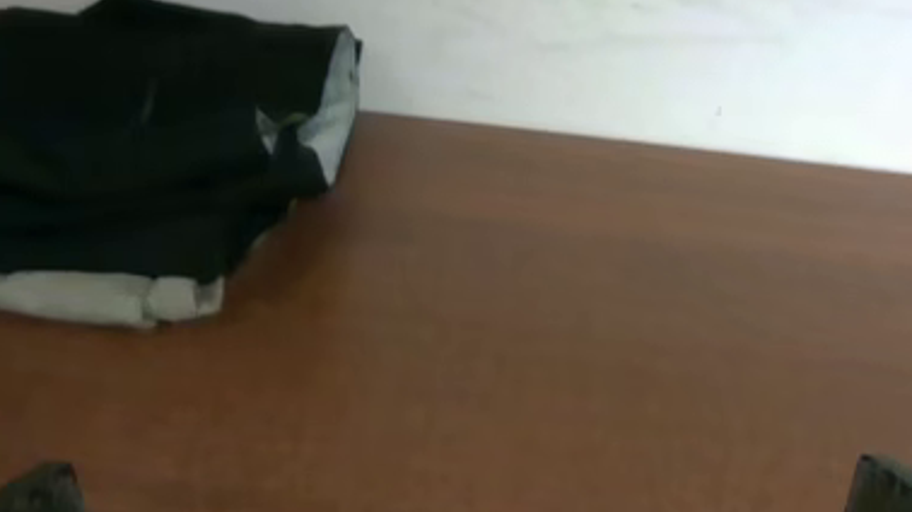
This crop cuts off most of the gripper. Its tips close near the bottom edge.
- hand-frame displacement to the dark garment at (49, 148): 20 cm to the left / 6 cm down / 28 cm forward
